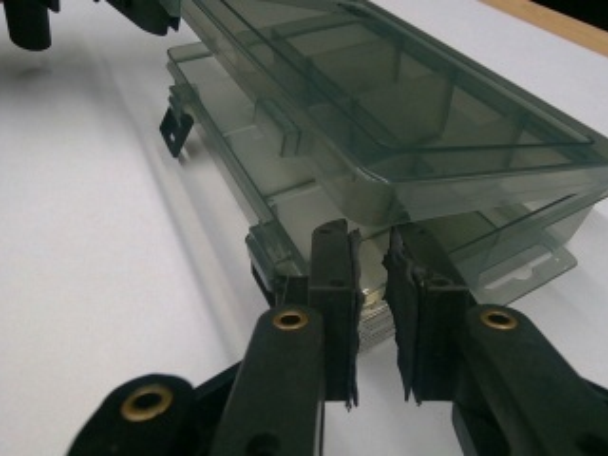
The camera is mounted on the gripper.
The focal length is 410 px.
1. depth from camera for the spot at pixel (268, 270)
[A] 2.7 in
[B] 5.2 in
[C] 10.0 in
B
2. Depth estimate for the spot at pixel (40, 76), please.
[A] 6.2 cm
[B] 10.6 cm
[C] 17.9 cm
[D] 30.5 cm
D
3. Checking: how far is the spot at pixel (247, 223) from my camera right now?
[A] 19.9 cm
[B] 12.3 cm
A
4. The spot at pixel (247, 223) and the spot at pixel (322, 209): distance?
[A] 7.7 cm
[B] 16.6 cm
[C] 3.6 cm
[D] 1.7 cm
C
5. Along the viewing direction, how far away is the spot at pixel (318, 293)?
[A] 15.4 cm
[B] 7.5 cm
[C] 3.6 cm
B
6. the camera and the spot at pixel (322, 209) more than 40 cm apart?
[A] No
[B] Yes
A
